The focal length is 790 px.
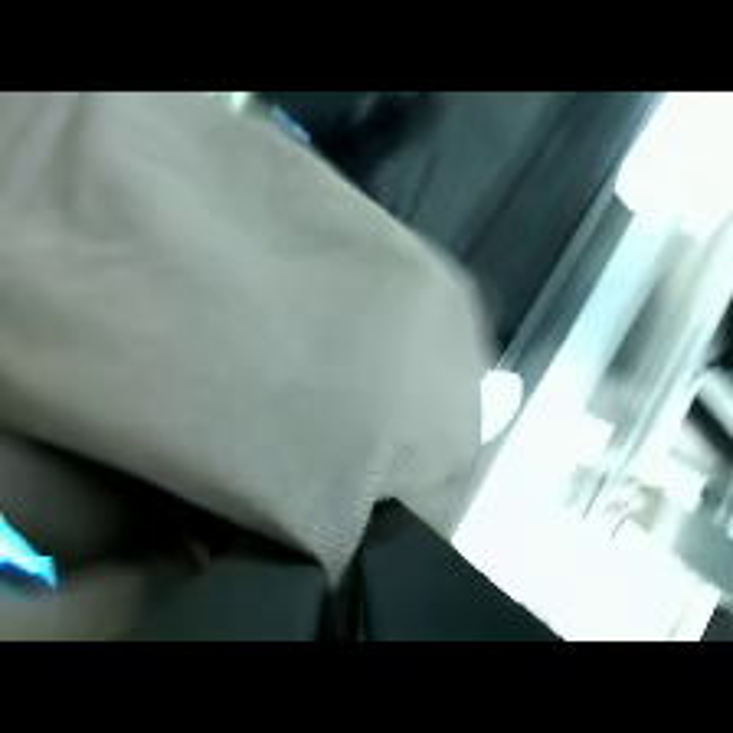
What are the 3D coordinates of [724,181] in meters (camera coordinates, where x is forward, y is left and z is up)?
(0.597, -0.291, 0.150)

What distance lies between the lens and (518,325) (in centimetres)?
51.1

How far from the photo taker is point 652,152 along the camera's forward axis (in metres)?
0.566

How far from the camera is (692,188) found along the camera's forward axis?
57.5cm

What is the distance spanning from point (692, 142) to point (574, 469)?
261 millimetres

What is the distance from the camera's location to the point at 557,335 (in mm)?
517

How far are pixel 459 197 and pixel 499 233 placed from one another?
40mm

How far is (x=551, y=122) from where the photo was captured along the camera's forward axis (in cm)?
51.5

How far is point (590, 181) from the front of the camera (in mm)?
541

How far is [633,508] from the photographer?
507 millimetres

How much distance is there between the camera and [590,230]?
53.9cm

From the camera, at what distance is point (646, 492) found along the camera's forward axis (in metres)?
0.511

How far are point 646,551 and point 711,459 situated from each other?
0.091 meters

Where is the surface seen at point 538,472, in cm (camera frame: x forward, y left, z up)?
(50.3, -12.6, -6.0)

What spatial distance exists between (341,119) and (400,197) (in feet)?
0.188

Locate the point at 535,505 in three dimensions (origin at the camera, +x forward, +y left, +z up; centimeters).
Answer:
(50.4, -12.4, -8.1)

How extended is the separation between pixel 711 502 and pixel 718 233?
0.206 m

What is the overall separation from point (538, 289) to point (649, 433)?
129 millimetres
